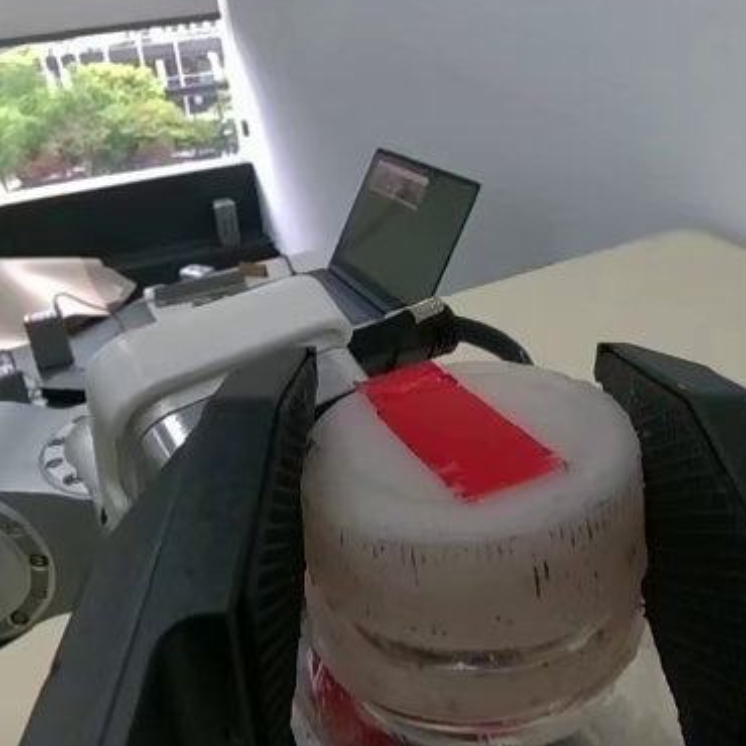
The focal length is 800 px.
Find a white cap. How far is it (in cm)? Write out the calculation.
Pixel: (488, 609)
Edge pixels: (307, 551), (642, 535)
Span in the image = sqrt((642 - 307)^2 + (551 - 535)^2) = 335 px
Real span ≈ 3.4 cm
Distance from the camera = focal length * real span / span in the image = 800 * 3.4 / 335 = 8.1 cm
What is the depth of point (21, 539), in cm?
22.7
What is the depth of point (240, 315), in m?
0.147
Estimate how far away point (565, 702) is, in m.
0.078
